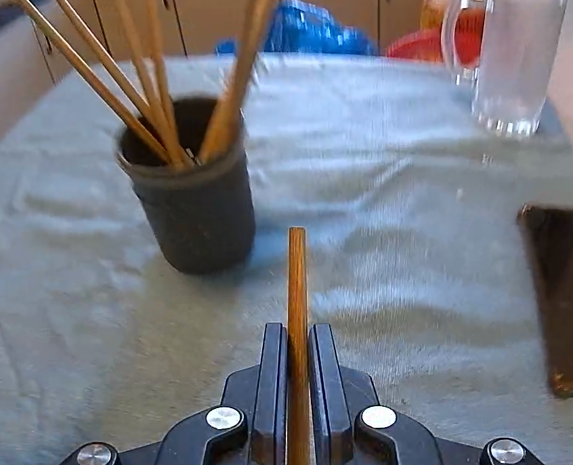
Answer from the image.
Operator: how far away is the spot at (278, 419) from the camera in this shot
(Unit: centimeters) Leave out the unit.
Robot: 8.1
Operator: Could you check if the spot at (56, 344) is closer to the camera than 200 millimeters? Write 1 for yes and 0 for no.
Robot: 0
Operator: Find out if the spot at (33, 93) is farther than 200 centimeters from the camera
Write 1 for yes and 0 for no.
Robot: 0
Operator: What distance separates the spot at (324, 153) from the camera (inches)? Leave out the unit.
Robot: 14.7
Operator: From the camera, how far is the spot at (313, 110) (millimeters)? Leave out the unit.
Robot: 427
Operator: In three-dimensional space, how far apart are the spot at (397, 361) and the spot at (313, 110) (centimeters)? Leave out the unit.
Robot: 28.4
